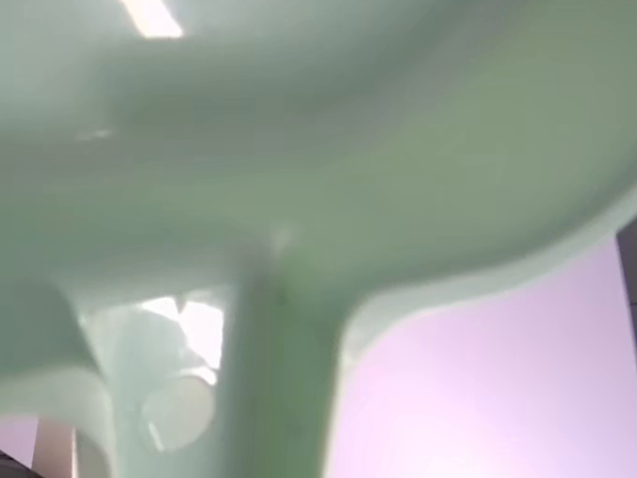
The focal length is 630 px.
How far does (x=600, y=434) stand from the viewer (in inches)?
33.58

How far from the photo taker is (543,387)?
84.3cm

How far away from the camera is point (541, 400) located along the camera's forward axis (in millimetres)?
841

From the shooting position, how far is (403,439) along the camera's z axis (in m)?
0.807

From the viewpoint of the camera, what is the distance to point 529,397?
83.9 cm

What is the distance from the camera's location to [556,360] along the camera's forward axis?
0.847m
